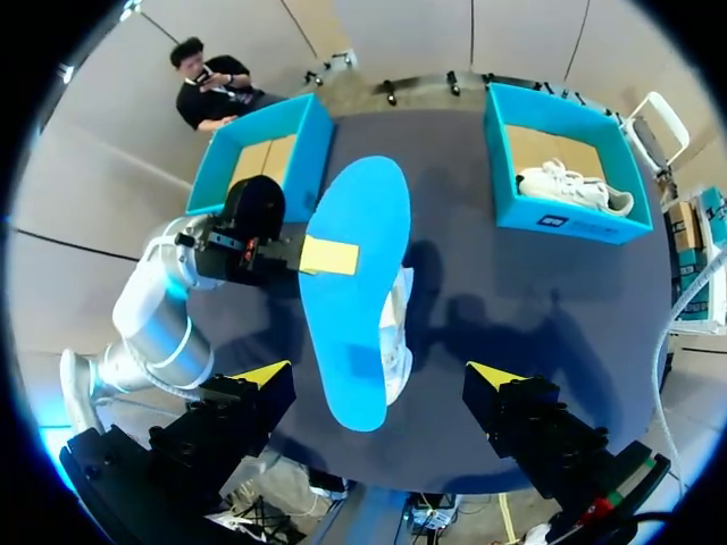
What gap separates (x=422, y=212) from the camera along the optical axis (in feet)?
1.596

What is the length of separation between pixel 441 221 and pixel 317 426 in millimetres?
548

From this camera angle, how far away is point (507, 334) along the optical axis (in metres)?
0.421

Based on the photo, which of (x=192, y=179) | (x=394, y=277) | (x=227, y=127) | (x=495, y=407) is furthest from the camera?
(x=192, y=179)

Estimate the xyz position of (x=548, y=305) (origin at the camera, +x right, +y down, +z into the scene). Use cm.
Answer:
(34.9, 5.5, 40.5)

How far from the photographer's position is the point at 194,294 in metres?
0.626

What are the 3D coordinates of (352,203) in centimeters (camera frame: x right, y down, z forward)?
(-2.2, -6.2, 19.0)

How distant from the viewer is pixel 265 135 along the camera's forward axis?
58.3cm

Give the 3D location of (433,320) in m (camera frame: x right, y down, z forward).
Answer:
(0.105, 0.082, 0.458)

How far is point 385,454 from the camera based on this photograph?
440 mm

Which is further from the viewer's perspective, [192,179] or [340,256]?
[192,179]

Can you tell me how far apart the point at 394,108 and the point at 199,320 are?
1.731 metres

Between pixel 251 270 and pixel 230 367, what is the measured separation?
1.835 ft

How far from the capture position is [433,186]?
0.488 metres

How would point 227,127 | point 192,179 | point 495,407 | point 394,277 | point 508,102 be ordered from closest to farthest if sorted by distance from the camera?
point 495,407
point 394,277
point 508,102
point 227,127
point 192,179

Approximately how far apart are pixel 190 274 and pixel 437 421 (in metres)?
0.505

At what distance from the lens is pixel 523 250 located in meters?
0.430

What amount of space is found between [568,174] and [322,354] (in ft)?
1.712

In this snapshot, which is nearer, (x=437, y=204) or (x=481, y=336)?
(x=481, y=336)

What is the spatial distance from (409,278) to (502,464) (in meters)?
0.498

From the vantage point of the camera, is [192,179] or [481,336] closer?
[481,336]

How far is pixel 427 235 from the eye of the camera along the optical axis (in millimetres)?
479

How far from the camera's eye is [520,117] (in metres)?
0.414
